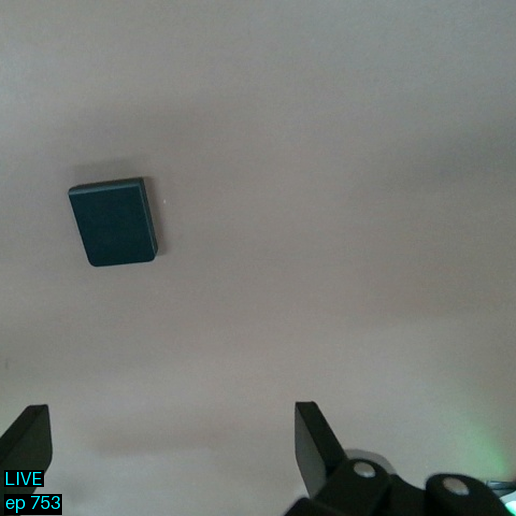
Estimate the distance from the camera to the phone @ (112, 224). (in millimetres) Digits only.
401
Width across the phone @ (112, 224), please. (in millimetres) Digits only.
73
